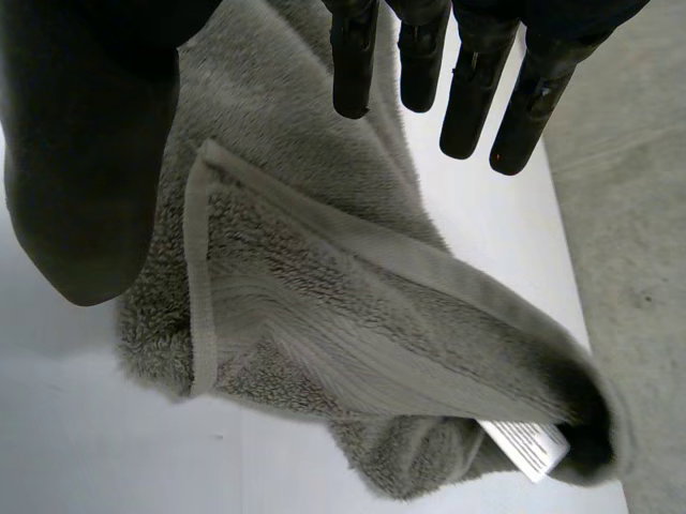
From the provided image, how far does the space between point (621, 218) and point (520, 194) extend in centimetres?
15.6

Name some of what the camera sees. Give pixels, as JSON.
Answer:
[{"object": "white label", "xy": [525, 443]}]

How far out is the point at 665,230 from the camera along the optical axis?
528 mm

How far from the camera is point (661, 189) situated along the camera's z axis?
53.7cm

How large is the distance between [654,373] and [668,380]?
15 millimetres

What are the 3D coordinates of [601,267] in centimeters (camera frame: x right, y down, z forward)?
(35.9, 1.9, 57.3)

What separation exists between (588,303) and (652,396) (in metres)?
0.13

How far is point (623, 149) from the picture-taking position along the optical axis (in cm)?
57.4

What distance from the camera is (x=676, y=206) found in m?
0.52

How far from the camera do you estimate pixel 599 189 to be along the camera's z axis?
58.8 cm

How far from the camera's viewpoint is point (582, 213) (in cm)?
59.9

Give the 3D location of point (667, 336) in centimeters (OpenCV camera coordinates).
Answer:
(40.1, 10.2, 51.1)

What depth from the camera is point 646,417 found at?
51.4 centimetres

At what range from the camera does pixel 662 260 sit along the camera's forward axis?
1.723 ft

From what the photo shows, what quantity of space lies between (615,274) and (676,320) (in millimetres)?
85
